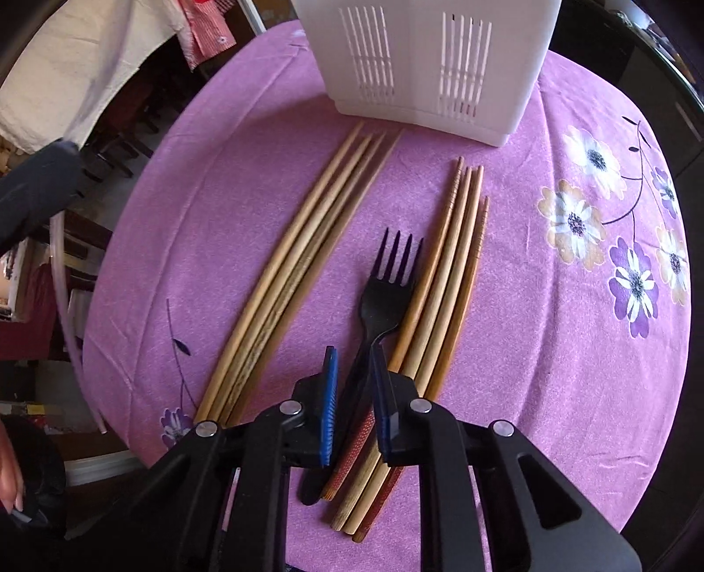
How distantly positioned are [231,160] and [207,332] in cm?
14.0

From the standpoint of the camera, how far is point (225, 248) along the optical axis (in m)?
0.173

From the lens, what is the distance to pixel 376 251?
0.499 ft

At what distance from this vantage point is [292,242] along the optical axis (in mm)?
162

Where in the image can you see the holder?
(423, 57)

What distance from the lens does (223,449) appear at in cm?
6.3

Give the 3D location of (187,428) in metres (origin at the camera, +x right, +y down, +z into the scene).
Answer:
(-0.117, 0.099, 0.150)

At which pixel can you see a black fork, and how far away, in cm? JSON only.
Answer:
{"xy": [387, 291], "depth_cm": 14.4}

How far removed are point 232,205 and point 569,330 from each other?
0.788ft

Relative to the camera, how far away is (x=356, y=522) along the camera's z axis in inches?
4.54

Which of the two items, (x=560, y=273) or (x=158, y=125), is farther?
(x=158, y=125)

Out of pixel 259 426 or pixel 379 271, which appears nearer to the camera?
pixel 259 426

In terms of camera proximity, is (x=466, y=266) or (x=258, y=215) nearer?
(x=466, y=266)

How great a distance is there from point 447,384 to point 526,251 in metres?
0.090

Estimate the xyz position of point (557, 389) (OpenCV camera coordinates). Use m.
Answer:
(0.120, 0.057, 0.115)

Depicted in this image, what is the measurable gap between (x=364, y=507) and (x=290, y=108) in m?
0.297

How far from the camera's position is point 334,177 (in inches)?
6.57

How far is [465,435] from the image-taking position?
2.70 inches

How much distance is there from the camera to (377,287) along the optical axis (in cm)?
14.5
